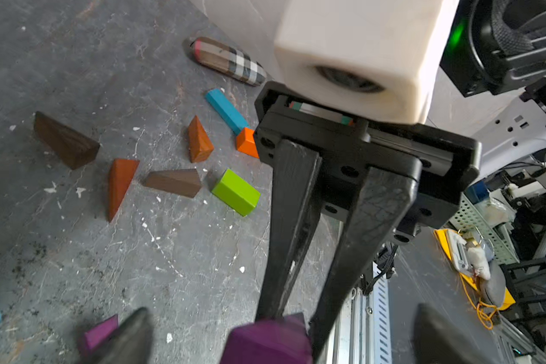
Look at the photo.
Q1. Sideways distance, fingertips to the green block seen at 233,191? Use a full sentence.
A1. Seen from the wrist camera, the green block seen at 233,191 is offset from the fingertips by 6.7 cm to the left.

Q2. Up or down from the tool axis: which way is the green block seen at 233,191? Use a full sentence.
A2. In the gripper frame, pointing straight at the green block seen at 233,191 requires the gripper to move down.

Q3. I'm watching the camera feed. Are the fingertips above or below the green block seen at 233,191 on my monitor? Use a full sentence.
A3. The fingertips appear below the green block seen at 233,191 in the photo.

